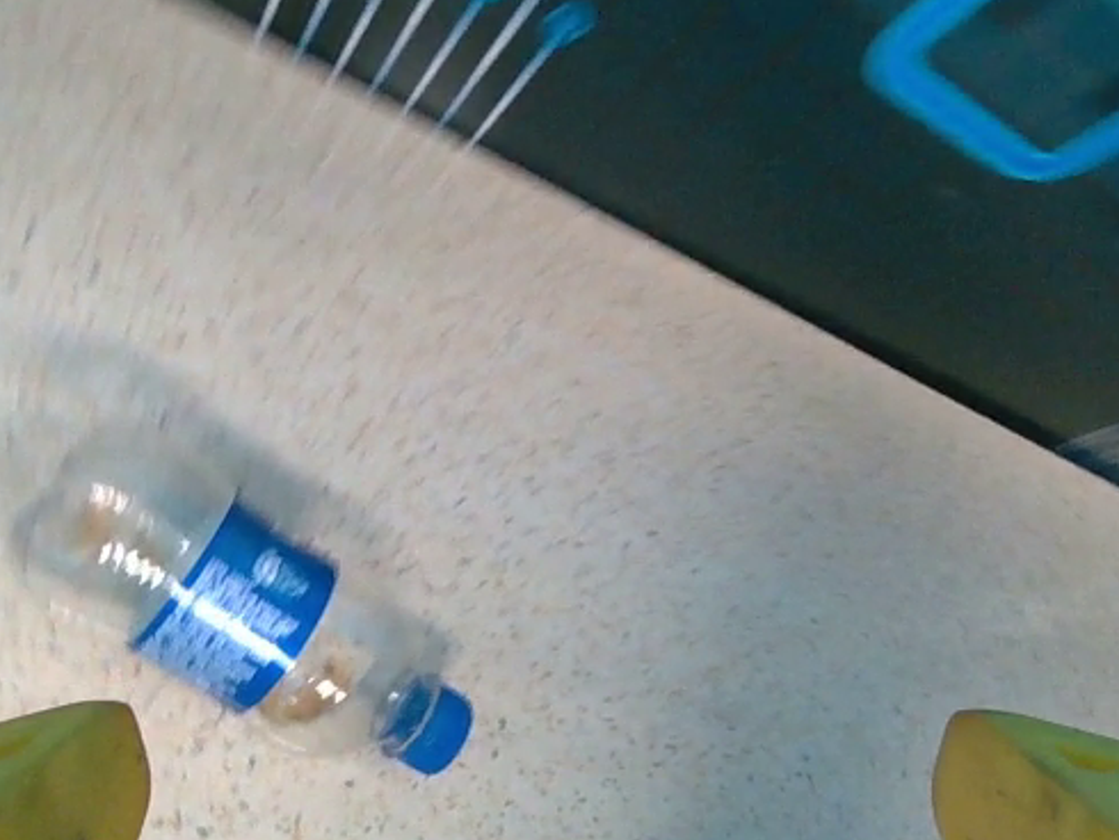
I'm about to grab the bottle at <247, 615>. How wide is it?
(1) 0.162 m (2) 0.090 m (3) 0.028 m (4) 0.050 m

4

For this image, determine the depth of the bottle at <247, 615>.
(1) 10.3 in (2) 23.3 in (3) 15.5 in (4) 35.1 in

1

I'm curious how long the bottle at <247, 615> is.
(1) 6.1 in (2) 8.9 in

1

